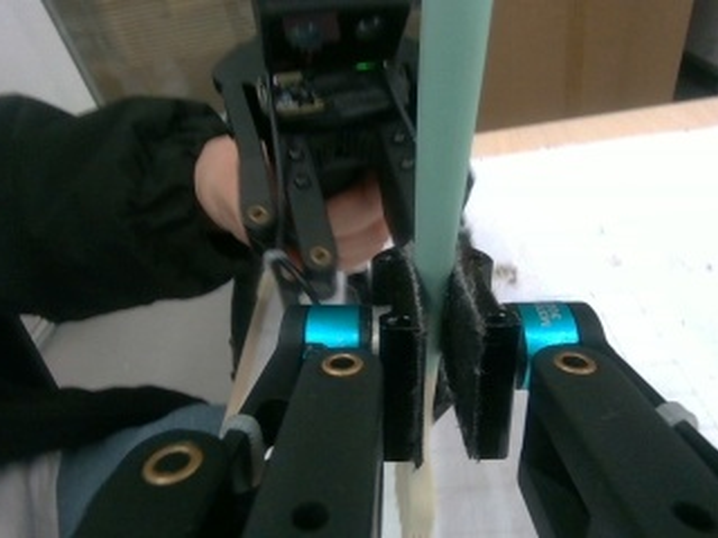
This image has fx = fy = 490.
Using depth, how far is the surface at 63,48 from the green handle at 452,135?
The distance is about 106.3 inches.
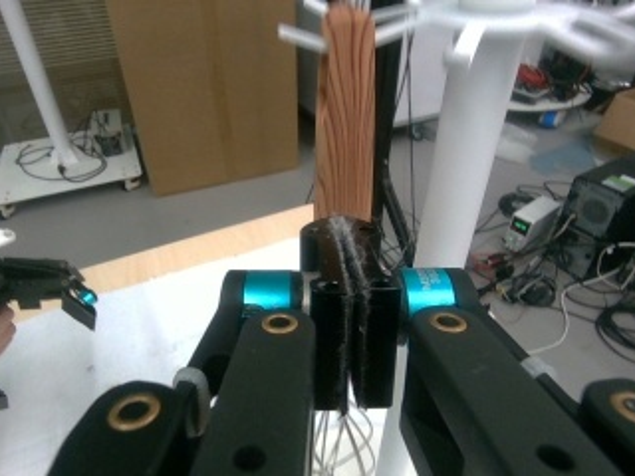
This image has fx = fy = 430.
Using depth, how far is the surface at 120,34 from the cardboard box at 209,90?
The distance is about 15.6 inches.
